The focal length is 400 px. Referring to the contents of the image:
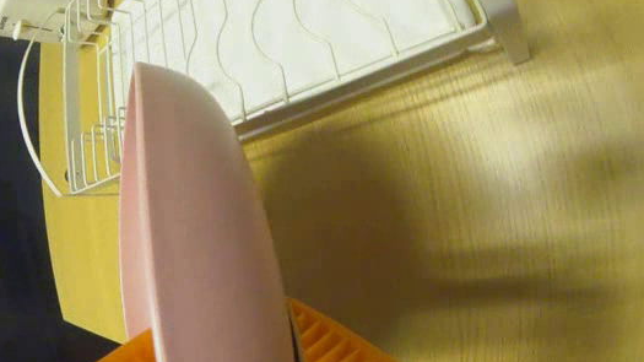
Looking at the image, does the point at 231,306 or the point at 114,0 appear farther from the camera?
the point at 114,0

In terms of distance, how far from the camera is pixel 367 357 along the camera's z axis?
10.5cm

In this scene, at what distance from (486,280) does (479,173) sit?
2.64 inches

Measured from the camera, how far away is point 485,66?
0.204 m

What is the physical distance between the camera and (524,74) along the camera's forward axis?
0.192 metres

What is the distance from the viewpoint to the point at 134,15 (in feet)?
1.305

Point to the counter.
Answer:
(613, 181)

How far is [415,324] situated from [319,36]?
0.225m

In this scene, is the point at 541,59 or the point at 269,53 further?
the point at 269,53

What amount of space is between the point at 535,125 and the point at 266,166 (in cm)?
18.9

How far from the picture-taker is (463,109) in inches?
8.43

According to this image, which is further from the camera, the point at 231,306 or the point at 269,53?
the point at 269,53

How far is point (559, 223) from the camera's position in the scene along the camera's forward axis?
0.602ft

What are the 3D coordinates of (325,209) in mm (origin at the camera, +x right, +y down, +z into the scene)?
(3, 22, 267)

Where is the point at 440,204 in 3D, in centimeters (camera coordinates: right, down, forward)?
(6.8, 1.6, 22.2)

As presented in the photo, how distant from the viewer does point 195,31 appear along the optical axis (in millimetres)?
333

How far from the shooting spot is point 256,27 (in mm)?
297

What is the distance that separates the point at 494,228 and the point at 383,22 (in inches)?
6.07

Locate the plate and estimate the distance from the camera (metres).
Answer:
(204, 277), 0.074 metres
